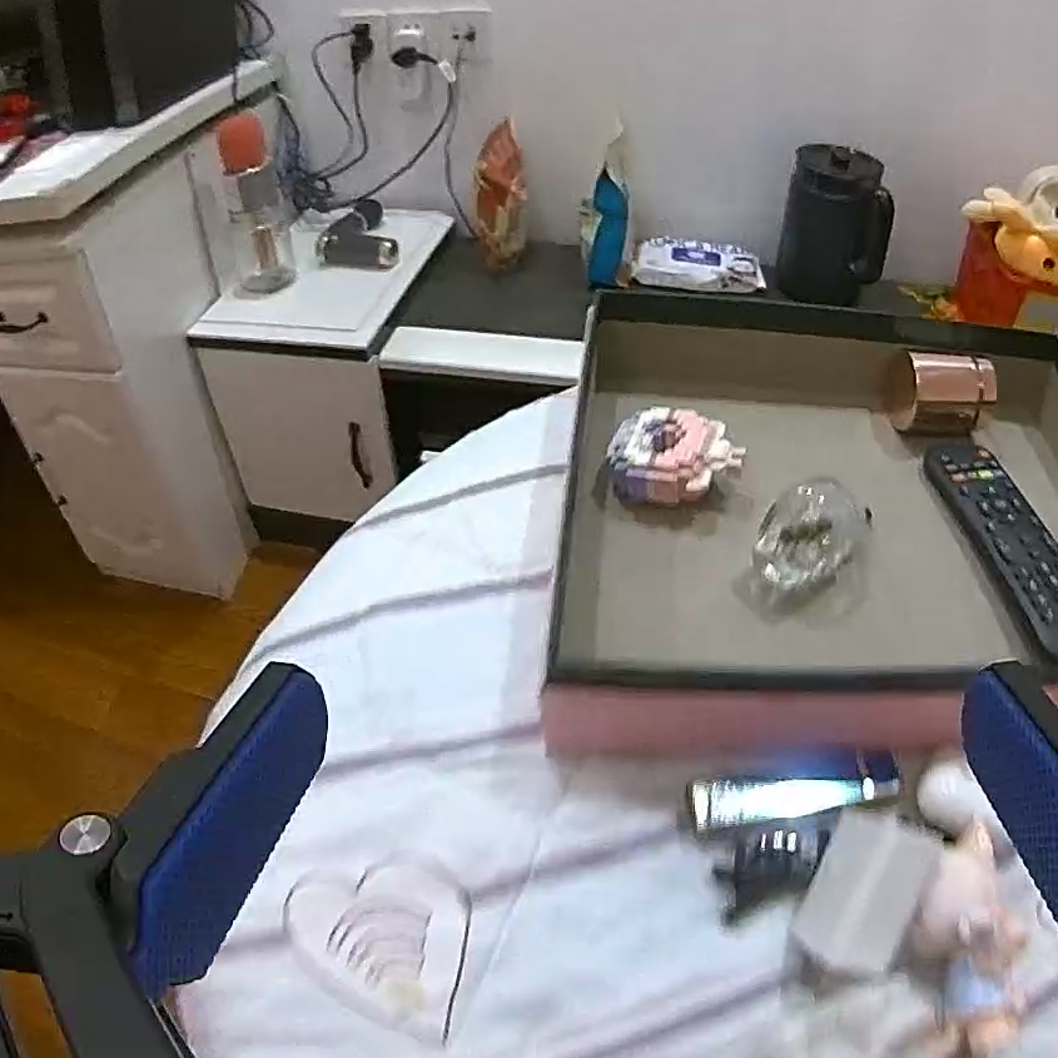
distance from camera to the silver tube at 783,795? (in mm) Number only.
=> 252
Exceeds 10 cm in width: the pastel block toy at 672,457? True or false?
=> False.
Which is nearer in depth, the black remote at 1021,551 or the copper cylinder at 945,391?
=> black remote
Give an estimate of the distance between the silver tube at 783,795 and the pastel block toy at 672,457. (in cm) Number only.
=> 16.0
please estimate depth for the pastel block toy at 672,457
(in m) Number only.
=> 0.353
